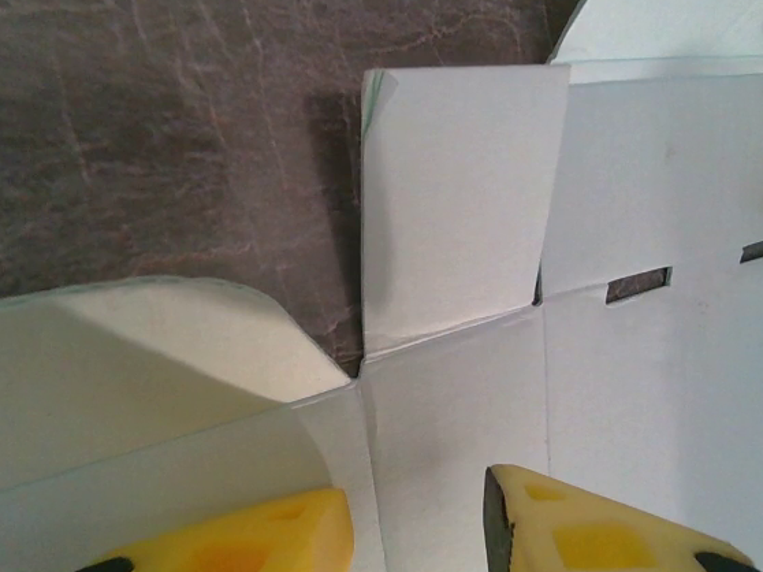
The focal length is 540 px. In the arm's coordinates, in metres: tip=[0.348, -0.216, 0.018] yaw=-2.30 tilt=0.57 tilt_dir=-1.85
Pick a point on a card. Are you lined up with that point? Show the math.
Card: pixel (684, 378)
Going straight down, the gripper lands at: (392, 476)
Error right in the image ~ 0.078 m
Error up in the image ~ 0.006 m
Image right, in the arm's axes = (cos(yaw), sin(yaw)) = (cos(-2.30), sin(-2.30)) = (-0.666, -0.746)
Image up, in the arm's axes = (-sin(yaw), cos(yaw)) = (0.746, -0.666)
Move = error right * image right + error up * image up = 0.078 * (-0.666, -0.746) + 0.006 * (0.746, -0.666) = (-0.047, -0.062) m
Target = tip + move = (0.348, -0.216) + (-0.047, -0.062) = (0.301, -0.278) m
Length of the move = sqrt((-0.047)**2 + (-0.062)**2) = 0.078 m
Lined up (within 0.02 m)? 0.078 >= 0.02, so no
